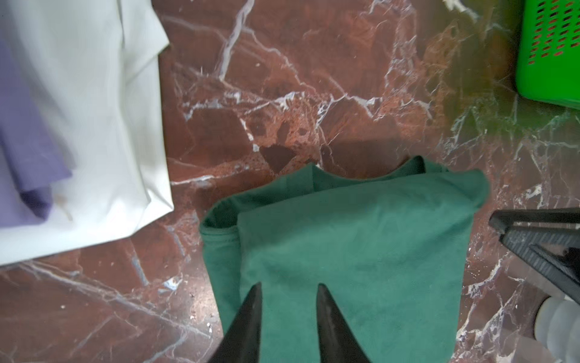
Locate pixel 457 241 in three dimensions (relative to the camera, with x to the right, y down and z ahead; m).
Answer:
(0.166, 0.056, 0.199)

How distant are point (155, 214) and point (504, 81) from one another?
0.45 m

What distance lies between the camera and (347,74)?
19.6cm

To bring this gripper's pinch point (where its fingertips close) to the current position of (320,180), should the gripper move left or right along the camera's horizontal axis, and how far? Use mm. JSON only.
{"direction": "right", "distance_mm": 31}

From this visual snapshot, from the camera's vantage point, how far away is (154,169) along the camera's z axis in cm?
14.2

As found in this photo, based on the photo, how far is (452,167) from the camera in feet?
0.87

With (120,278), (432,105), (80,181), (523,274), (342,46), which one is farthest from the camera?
(523,274)

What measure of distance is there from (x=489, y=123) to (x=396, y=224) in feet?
0.81

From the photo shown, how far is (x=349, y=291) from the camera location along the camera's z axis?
7.21 inches

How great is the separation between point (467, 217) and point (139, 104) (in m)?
0.28

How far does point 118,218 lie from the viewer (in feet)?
0.42

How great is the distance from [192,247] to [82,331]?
0.286 ft

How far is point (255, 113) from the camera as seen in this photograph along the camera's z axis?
0.555 feet

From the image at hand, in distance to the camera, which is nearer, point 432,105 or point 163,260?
point 163,260

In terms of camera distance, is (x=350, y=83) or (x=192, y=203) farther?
(x=350, y=83)

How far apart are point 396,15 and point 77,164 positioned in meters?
0.29

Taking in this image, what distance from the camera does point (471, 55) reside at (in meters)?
0.25

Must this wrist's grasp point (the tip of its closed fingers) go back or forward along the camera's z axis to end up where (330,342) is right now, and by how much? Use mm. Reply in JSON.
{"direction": "back", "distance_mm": 27}

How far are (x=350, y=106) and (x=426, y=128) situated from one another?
111mm

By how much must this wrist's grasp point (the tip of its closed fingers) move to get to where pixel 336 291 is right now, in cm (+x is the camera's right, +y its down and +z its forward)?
(4.3, 4.0, 8.4)

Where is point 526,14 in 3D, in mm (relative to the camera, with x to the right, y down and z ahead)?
(318, -207, 271)

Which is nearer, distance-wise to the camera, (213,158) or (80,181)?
(80,181)

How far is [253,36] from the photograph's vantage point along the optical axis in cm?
16.2

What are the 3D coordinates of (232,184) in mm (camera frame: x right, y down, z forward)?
(-47, 3, 168)

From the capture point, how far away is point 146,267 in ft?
0.50

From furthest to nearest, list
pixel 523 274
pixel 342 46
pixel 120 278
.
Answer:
1. pixel 523 274
2. pixel 342 46
3. pixel 120 278

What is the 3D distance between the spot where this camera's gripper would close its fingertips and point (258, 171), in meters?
0.10
